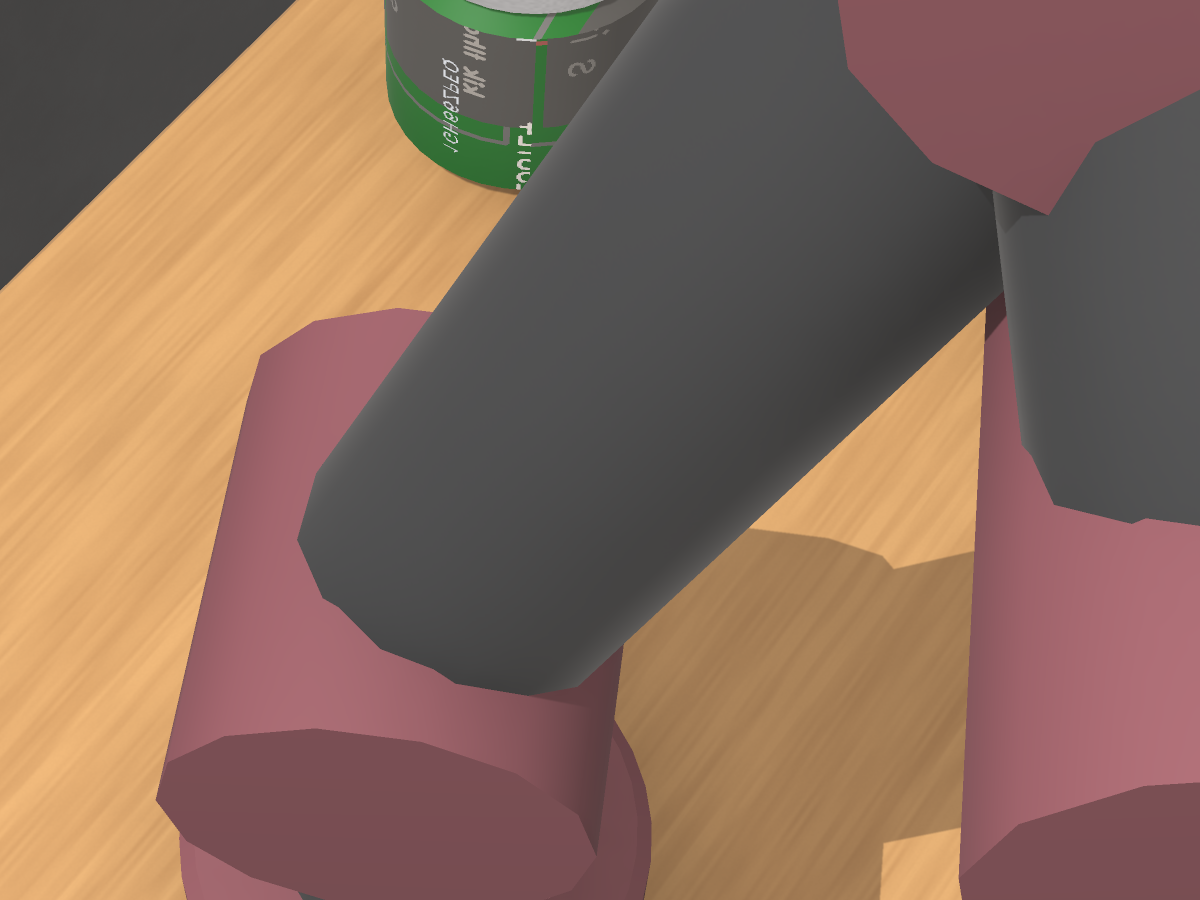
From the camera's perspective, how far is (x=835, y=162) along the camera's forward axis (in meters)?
0.363

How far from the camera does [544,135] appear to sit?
0.787m

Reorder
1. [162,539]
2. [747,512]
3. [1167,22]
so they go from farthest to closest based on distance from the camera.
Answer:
1. [162,539]
2. [747,512]
3. [1167,22]

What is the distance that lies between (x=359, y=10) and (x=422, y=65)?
84 mm

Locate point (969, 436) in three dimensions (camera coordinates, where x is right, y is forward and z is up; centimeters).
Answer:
(11.2, 77.7, 0.4)

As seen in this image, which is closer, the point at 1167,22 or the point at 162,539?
the point at 1167,22

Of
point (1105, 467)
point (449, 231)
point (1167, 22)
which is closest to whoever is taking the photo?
point (1167, 22)

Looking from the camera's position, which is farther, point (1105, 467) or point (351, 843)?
point (351, 843)

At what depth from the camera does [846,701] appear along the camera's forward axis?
0.728m

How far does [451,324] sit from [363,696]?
0.086m

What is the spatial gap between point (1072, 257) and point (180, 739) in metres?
0.252

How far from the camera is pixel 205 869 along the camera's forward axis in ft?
2.146

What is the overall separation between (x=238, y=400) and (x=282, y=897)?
17.7cm

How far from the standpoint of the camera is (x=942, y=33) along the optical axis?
311 millimetres

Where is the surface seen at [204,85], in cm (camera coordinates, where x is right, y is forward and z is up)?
(-20.5, 132.8, 18.9)

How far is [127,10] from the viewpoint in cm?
122.3

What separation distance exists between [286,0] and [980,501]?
1024 millimetres

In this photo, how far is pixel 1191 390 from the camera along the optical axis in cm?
33.4

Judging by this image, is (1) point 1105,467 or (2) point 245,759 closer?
(1) point 1105,467

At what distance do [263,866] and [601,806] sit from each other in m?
0.079

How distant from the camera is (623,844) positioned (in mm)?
664

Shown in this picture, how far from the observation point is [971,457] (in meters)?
0.773

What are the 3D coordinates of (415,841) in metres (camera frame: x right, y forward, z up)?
(-0.039, 0.543, -0.083)
